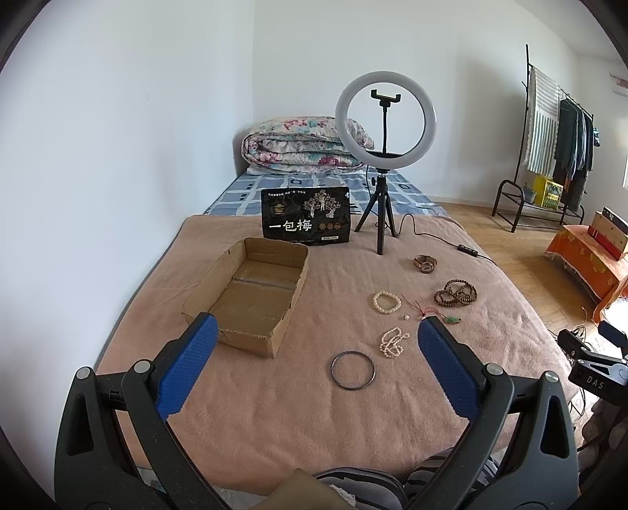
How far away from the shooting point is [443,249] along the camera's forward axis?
0.655m

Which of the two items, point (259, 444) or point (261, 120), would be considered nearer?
point (259, 444)

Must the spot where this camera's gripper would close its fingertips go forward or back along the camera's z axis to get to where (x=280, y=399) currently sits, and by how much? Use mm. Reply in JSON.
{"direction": "forward", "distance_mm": 167}

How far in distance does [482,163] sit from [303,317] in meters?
2.243

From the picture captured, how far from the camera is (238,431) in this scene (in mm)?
245

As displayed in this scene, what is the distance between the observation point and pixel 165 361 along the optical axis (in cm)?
6.8

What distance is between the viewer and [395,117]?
1598mm

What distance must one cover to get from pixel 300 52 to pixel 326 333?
180.0 cm

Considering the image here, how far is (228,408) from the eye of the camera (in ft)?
0.899

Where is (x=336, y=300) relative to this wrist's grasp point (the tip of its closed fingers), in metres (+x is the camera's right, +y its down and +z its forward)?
(0.042, 0.072, 0.346)

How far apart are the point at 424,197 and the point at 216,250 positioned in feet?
3.218

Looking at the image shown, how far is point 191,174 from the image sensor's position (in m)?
0.753

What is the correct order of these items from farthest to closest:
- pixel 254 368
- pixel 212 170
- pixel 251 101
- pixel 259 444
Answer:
pixel 251 101, pixel 212 170, pixel 254 368, pixel 259 444

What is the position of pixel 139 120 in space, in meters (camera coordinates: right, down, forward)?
(-0.433, -0.312, 0.416)

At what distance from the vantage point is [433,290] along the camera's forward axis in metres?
0.497

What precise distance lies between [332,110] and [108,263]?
1.676m

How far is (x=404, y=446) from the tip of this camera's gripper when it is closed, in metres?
0.277

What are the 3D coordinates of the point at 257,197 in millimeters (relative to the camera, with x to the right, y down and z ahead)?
(-249, -217, 1008)

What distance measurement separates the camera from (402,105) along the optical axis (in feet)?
5.062

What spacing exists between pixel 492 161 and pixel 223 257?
94.19 inches

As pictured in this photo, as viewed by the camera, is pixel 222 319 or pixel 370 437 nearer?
pixel 370 437

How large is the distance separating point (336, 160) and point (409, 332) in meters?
1.123

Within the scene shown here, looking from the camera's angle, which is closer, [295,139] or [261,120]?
[295,139]

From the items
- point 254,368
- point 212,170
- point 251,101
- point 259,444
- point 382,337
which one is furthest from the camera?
point 251,101

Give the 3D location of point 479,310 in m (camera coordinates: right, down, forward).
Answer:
(0.367, 0.140, 0.437)

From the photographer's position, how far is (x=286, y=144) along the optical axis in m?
1.250

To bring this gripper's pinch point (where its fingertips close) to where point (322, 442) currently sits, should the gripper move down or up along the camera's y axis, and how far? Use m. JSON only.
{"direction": "down", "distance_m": 0.221}
